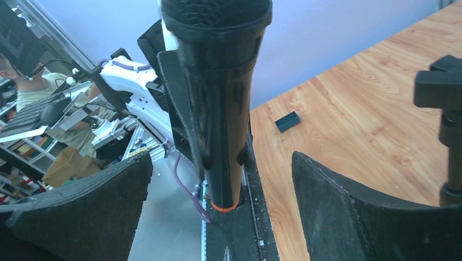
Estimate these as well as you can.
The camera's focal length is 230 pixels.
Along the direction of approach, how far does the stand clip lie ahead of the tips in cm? 4.6 centimeters
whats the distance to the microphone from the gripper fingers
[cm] 3.3 centimeters
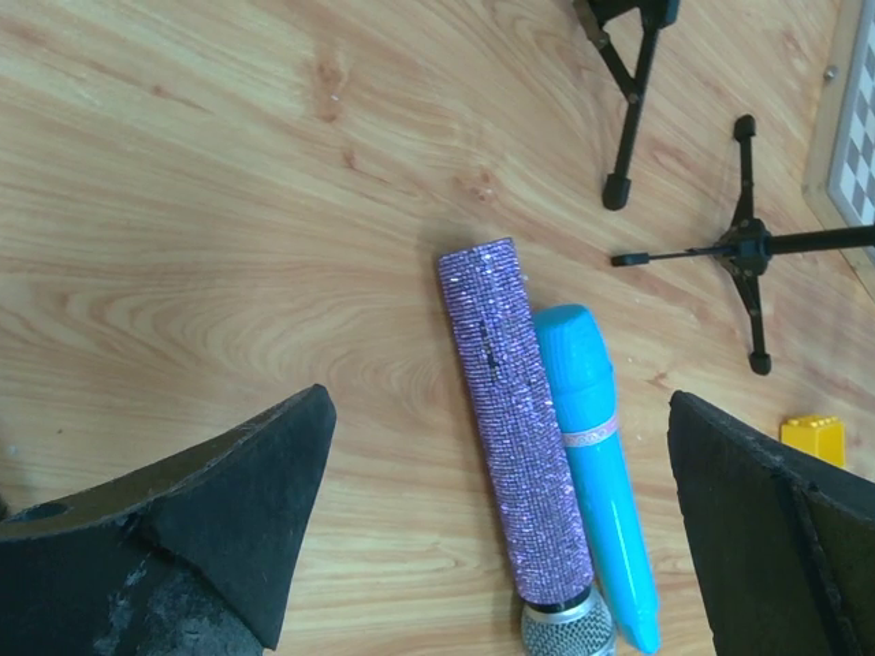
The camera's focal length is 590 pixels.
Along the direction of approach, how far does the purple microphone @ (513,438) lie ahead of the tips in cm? 5.9 centimeters
